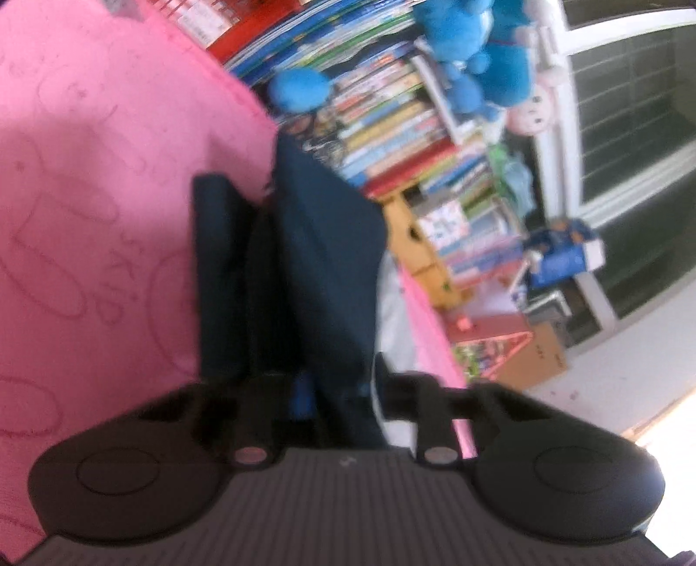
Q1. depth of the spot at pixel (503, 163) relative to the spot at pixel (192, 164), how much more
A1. 47.5 cm

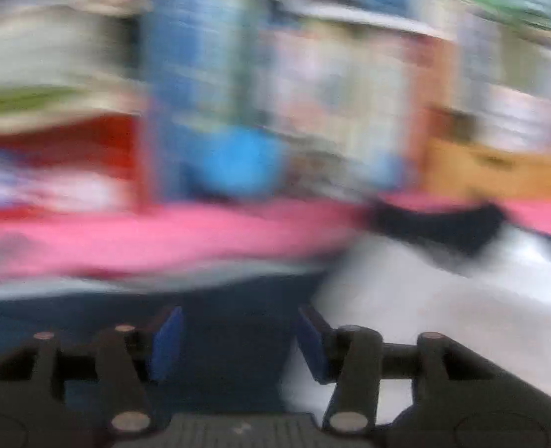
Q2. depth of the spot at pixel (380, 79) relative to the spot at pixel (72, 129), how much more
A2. 11.6 cm

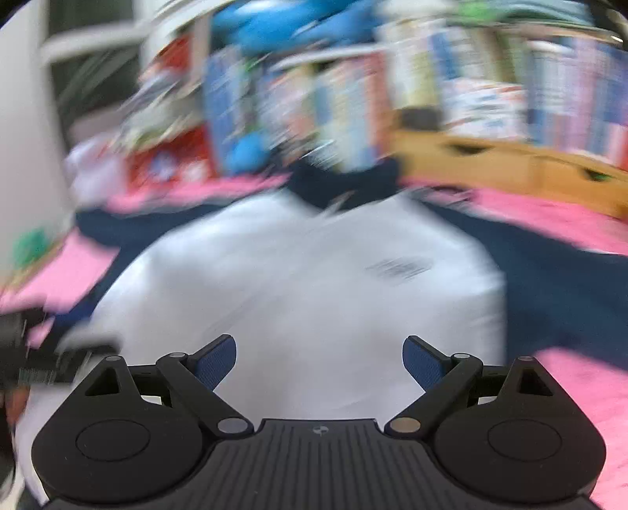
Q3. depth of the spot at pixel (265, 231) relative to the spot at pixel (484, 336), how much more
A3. 17.6 cm

